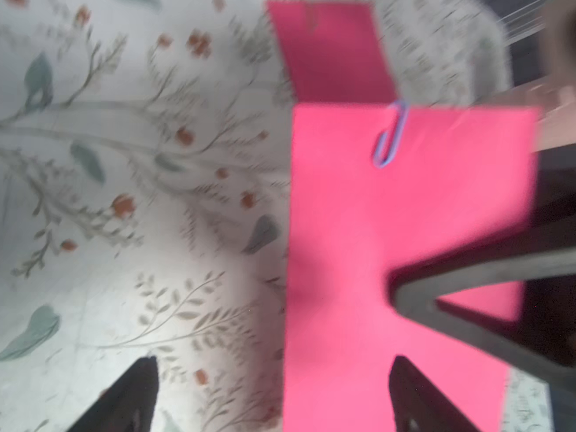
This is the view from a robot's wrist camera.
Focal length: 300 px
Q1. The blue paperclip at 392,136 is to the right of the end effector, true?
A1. Yep

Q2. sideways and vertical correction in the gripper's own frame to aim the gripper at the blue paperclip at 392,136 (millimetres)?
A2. right 43 and up 60

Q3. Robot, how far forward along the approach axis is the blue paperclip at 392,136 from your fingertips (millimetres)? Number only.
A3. 42

